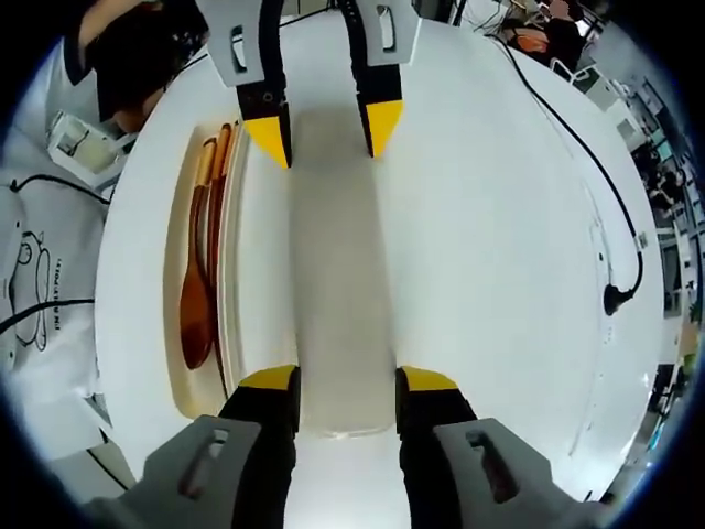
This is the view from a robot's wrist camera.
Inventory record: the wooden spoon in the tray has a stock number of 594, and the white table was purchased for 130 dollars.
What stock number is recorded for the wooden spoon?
Stock number 594.
What's the distance from my viewpoint to the surface at (362, 192)? Reply in plain English.
Somewhere near 147 mm.
Guess how far the point at (182, 386) is from the lens. Reply in plain English.
116 mm or so.
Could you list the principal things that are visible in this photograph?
Gripper fingers with yellow tips, a pale rectangular object, a white table, a tray with wooden utensils, a black cable and people in the background are visible.
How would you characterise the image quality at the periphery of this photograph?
The image has wide-angle distortion, with dark, rounded corners around the view.
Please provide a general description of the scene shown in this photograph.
Two grippers with yellow-tipped fingers, one at the top and one at the bottom, are positioned at either end of a pale rectangular object above a white table. A cream-coloured tray holding wooden utensils lies to the left, and a black cable runs along the right side of the table. People and a cluttered indoor workspace are visible in the background.
